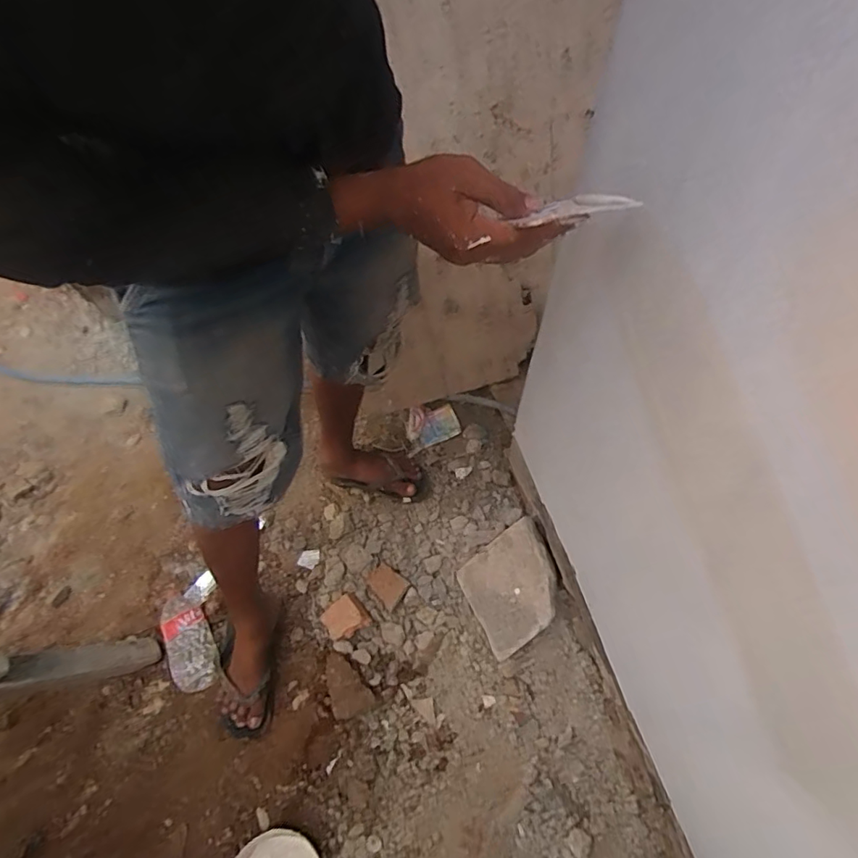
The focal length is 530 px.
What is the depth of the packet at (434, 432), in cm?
133.7
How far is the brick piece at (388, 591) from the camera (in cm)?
116.2
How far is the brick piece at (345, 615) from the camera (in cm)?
112.4
